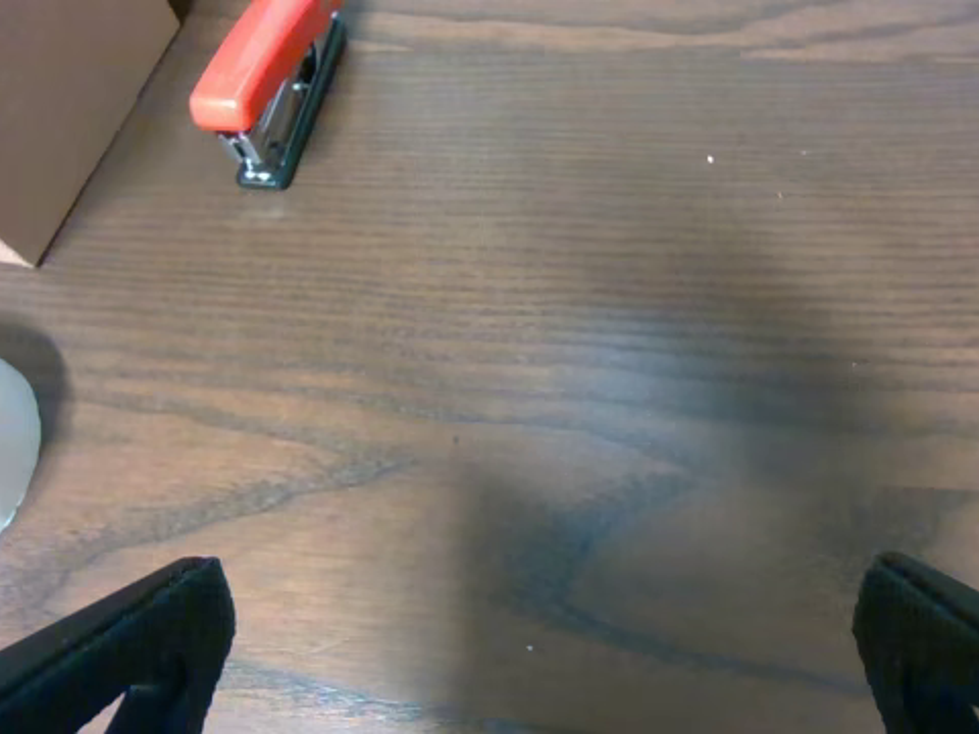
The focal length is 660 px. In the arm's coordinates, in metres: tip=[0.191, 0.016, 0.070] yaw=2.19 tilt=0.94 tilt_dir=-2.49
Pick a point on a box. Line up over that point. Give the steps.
Box: pixel (21, 72)
Going straight down, the gripper lands at: (550, 661)
Offset right in the image ≈ -0.174 m
Offset up in the image ≈ 0.172 m
Image right, in the arm's axes = (cos(yaw), sin(yaw)) = (cos(2.19), sin(2.19)) = (-0.580, 0.814)
Image up, in the arm's axes = (-sin(yaw), cos(yaw)) = (-0.814, -0.580)
Move = offset right × image right + offset up × image up = -0.174 × (-0.580, 0.814) + 0.172 × (-0.814, -0.580) = (-0.039, -0.241) m
New position = tip + move = (0.191, 0.016) + (-0.039, -0.241) = (0.152, -0.225) m
Distance to move = √((-0.039)² + (-0.241)²) = 0.244 m
Lined up already (within 0.02 m)? 0.244 ≥ 0.02, so no
